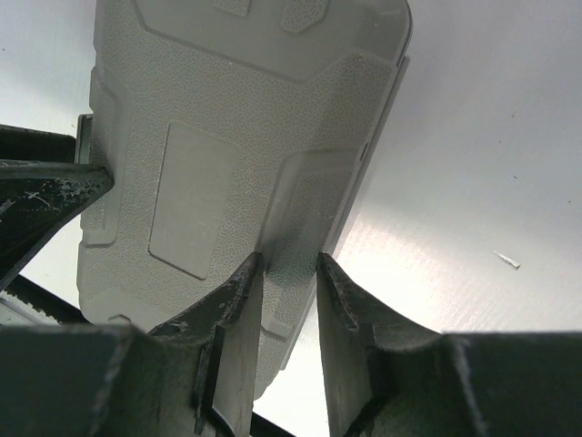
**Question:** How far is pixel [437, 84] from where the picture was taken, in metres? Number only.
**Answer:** 0.151

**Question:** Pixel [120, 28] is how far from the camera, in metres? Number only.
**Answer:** 0.133

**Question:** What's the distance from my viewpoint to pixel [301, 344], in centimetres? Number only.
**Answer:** 21.6

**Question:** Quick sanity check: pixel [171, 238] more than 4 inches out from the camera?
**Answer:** yes

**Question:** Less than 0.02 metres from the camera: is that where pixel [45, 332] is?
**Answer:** no

